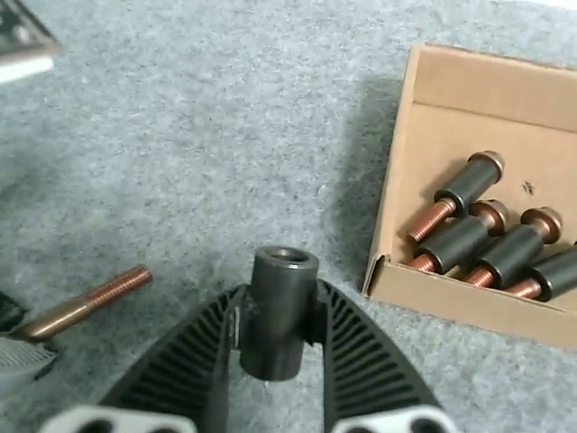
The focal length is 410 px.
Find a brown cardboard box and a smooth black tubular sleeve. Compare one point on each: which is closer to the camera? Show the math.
Brown cardboard box: pixel (467, 103), depth: about 26.5 cm
Smooth black tubular sleeve: pixel (281, 289), depth: about 11.7 cm
Comparison: 11.7 < 26.5
Closer to the camera: smooth black tubular sleeve
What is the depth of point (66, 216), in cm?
21.2
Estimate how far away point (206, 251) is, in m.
0.203
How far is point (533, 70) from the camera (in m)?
0.239
